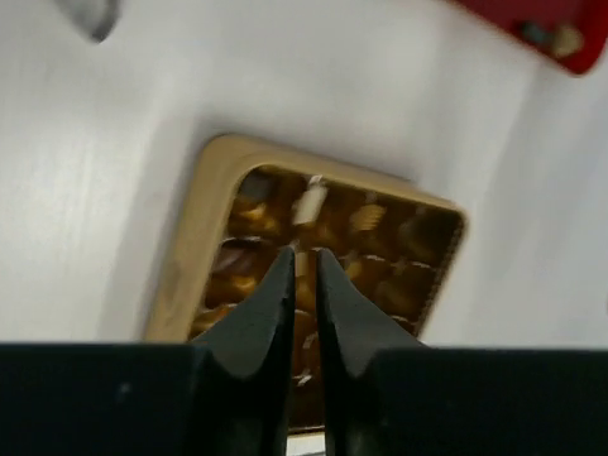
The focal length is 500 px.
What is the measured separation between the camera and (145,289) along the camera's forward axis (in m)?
0.297

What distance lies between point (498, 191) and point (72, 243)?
1.039 ft

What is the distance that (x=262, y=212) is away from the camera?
10.79 inches

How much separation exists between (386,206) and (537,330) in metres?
0.321

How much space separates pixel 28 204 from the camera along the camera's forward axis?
24.8cm

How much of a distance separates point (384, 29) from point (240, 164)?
130mm

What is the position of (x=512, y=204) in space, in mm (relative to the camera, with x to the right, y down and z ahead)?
(178, -21, 417)

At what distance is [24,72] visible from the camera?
0.223 m

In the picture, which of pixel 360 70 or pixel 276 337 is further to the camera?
pixel 360 70

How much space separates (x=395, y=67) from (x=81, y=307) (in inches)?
9.29

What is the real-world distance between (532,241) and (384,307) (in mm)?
201

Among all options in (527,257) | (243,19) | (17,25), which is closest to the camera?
(17,25)

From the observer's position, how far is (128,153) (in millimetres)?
259

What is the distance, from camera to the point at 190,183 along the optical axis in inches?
11.09

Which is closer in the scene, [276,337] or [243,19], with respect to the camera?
[276,337]

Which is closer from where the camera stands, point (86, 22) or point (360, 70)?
point (86, 22)

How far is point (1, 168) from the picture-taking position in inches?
9.28

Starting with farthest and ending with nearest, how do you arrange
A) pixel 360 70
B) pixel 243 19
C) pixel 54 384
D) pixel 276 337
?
1. pixel 360 70
2. pixel 243 19
3. pixel 276 337
4. pixel 54 384

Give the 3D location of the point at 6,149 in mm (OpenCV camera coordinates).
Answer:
(-140, -37, 233)

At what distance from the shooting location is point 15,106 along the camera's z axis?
22.7cm

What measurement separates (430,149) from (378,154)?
0.149 feet

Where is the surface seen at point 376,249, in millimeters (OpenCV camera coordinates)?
(45, 13, 311)

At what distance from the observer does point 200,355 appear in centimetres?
3.6
